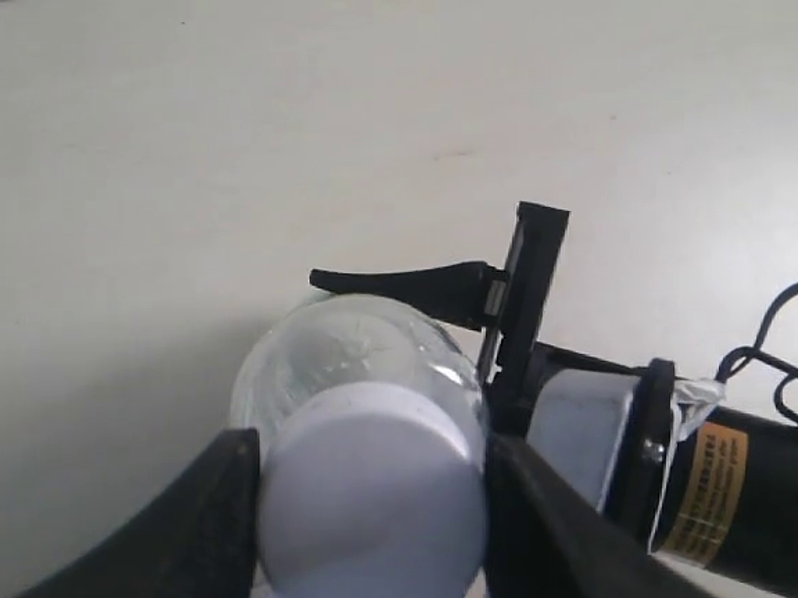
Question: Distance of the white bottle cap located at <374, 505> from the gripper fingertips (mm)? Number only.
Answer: 21

